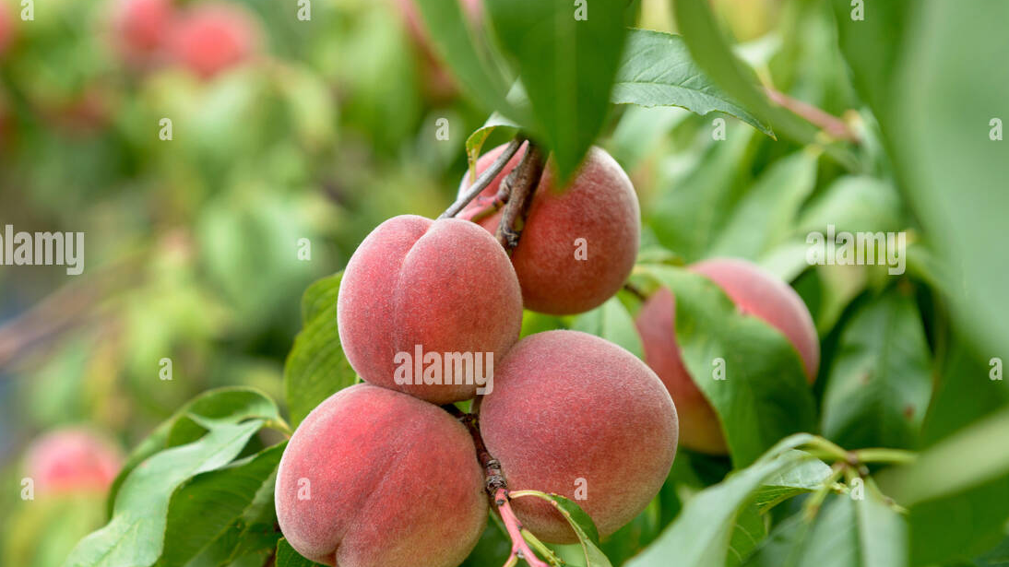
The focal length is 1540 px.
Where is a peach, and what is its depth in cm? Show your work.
Pixel: (382, 490)
Edge pixels: (295, 433), (468, 550)
Size in pixels = √((468 − 295)² + (550 − 433)²) = 209 px
Real size ≈ 6.9 cm
Depth = focal length × real size ÷ size in pixels = 1540 × 6.9 ÷ 209 = 50.8 cm
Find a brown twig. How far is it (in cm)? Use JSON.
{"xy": [504, 502], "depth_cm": 51.3}
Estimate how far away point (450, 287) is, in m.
0.507
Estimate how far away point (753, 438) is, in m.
0.628
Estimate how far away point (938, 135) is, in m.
0.322
